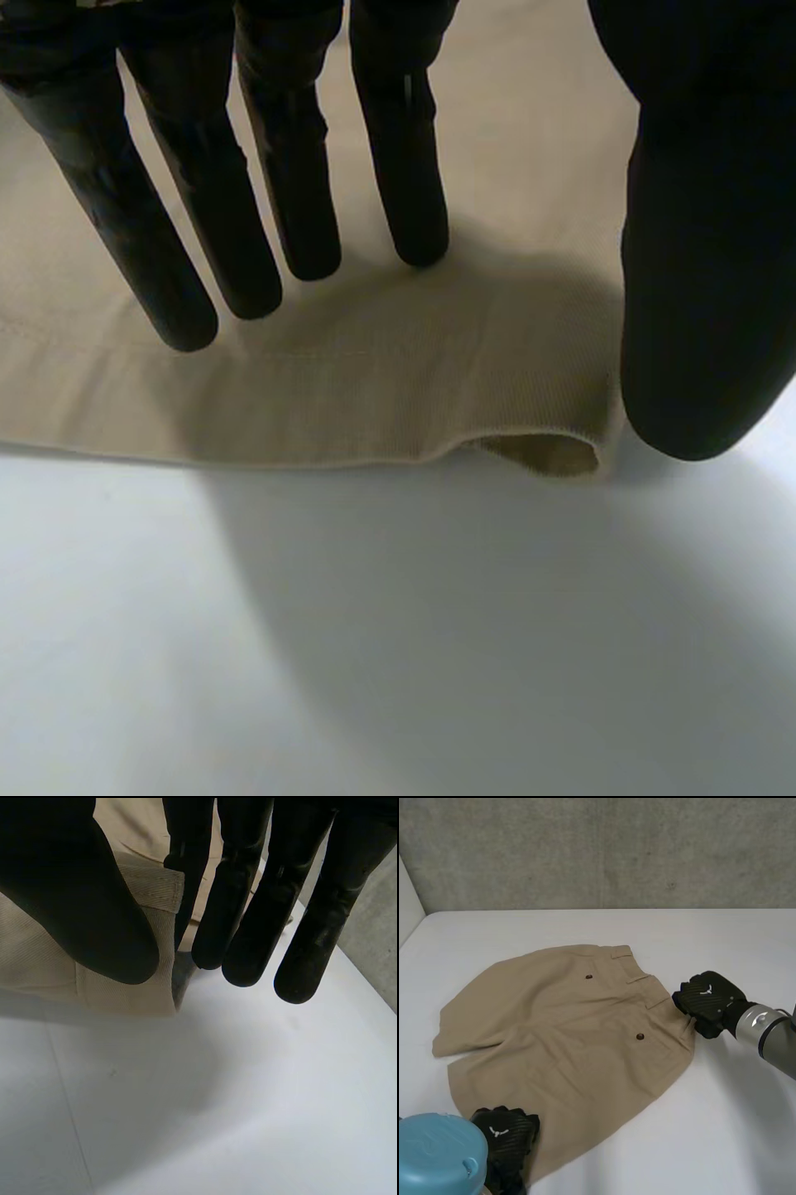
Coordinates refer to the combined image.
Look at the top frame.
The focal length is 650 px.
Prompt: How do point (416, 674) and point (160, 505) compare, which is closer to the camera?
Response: Point (416, 674).

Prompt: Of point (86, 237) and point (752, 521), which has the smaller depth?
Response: Point (752, 521).

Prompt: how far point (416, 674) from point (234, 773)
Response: 38 mm.

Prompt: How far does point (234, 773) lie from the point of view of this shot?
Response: 118 mm.

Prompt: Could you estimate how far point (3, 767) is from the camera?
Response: 126 mm.

